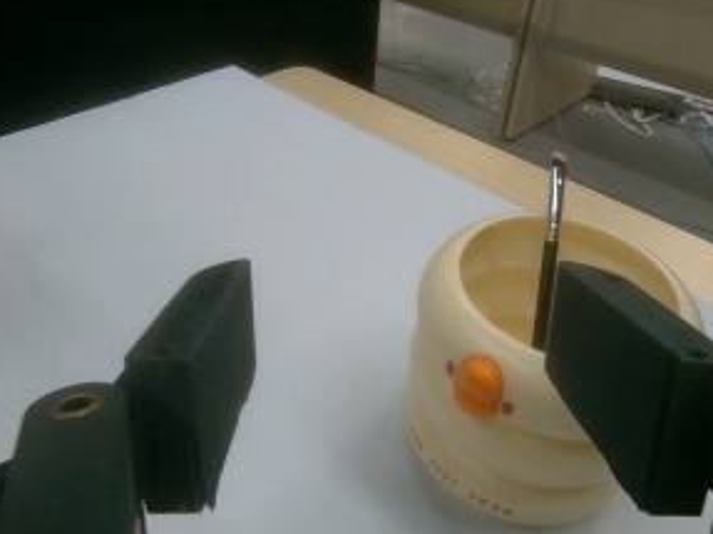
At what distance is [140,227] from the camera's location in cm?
37.3

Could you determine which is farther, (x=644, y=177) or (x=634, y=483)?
(x=644, y=177)

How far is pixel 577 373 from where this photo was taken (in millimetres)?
91

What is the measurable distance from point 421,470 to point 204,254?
0.643 ft

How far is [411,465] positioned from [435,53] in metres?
2.44

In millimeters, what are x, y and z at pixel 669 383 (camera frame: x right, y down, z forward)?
(40, 15, 69)

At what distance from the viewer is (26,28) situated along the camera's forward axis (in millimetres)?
726

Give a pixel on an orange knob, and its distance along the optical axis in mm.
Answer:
(478, 383), 175 mm

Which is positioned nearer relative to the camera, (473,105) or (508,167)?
(508,167)

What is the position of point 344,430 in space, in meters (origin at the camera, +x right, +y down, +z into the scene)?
(-0.006, 0.079, 0.261)

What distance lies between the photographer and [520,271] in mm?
248

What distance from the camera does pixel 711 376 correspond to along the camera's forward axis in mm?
68

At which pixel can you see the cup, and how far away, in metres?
(520, 440), 0.187 metres

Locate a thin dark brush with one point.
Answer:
[547, 252]

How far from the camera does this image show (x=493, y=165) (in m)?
0.49

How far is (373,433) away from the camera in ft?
0.85

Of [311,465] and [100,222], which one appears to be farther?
[100,222]

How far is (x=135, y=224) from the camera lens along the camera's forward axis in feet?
1.23

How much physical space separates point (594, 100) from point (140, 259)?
87.09 inches

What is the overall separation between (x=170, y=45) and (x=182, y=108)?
1.648ft
